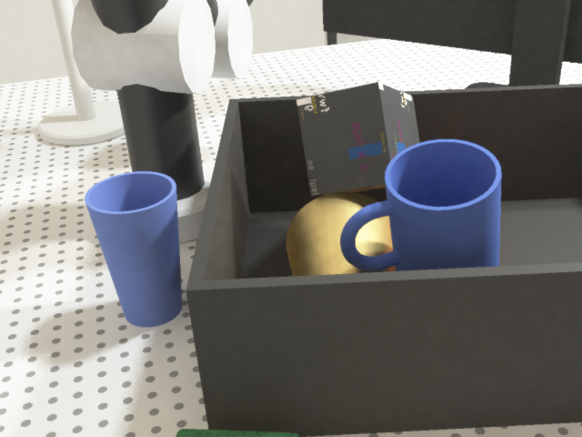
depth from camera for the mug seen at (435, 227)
About 42.7 centimetres
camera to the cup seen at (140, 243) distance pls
About 52.1 centimetres
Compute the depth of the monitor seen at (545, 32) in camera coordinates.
About 79.6 centimetres
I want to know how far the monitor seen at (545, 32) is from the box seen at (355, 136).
About 39.0 centimetres
